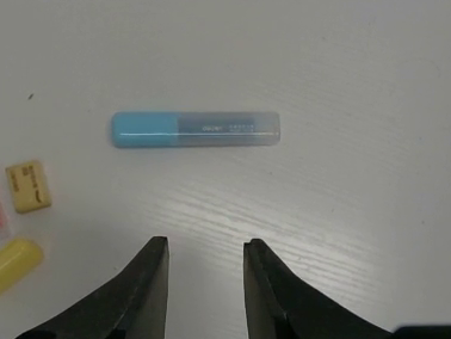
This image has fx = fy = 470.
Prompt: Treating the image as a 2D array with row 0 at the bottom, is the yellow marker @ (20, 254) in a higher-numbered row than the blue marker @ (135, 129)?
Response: no

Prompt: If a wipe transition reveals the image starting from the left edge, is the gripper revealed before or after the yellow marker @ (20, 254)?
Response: after

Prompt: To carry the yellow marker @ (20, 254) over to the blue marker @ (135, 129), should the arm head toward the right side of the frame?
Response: yes

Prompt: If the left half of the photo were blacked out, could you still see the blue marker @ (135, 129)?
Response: no

